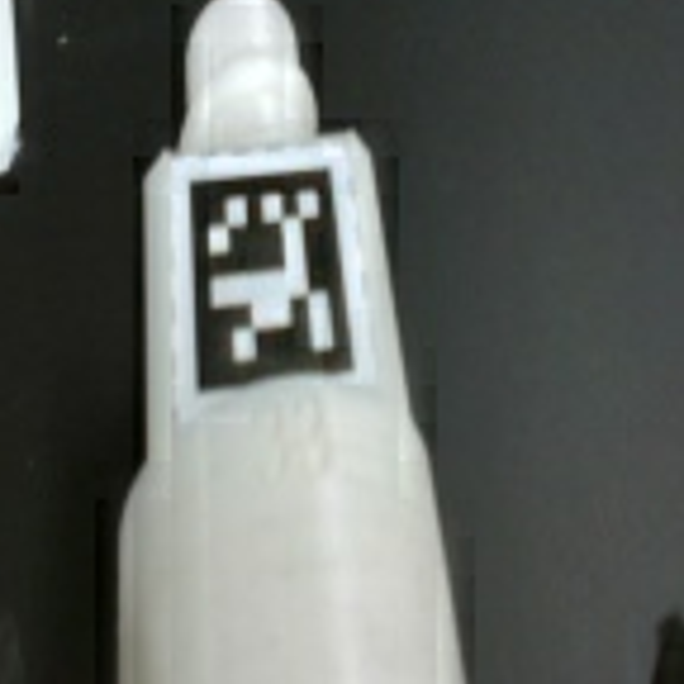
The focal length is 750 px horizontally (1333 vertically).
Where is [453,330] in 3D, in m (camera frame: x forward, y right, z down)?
(0.137, 0.020, -0.001)

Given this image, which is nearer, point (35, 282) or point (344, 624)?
point (344, 624)

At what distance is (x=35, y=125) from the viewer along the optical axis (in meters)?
0.14

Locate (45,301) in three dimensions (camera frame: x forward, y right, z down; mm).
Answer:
(127, -51, -4)

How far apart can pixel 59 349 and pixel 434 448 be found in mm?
65

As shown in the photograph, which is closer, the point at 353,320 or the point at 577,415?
the point at 353,320

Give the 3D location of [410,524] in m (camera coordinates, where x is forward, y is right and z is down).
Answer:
(0.084, 0.008, 0.011)

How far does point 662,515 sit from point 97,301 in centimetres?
9.9

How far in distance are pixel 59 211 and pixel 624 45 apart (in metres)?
0.11

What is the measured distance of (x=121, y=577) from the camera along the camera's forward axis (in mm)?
90

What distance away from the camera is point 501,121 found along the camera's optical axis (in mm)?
149

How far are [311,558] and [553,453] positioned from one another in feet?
0.22

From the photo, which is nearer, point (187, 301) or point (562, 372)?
point (187, 301)

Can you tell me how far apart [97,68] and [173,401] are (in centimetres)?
6.7

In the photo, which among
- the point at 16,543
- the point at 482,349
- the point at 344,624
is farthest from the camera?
the point at 482,349

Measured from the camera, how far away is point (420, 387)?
133 mm

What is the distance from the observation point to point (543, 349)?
13.8 centimetres

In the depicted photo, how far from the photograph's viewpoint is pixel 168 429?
0.283 ft

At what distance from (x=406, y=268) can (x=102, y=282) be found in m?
0.06

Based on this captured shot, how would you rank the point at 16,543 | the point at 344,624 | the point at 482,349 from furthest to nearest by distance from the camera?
the point at 482,349 > the point at 16,543 > the point at 344,624

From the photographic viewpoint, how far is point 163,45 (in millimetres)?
143

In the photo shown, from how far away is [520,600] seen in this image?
126mm

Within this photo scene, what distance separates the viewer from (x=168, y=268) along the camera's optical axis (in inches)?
3.68
